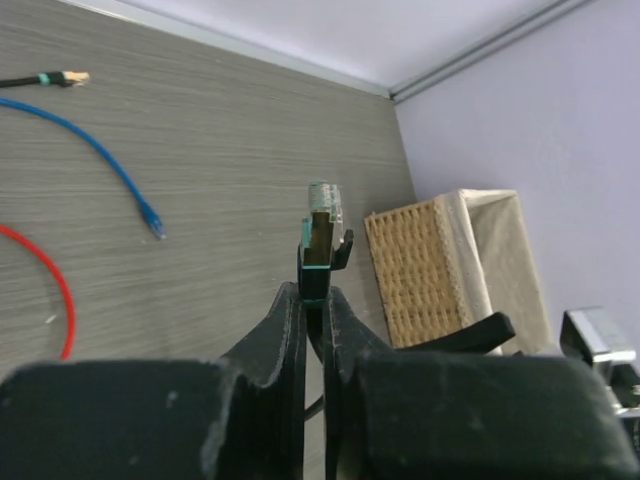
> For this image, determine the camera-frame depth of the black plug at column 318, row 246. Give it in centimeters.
approx. 11.5 cm
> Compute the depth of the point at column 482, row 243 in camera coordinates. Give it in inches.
approx. 30.8 in
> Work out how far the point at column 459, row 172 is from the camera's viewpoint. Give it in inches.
approx. 32.3 in
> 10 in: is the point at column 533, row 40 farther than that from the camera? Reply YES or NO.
YES
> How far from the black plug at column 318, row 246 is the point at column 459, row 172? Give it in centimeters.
approx. 77.4 cm
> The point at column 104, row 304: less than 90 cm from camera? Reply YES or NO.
YES
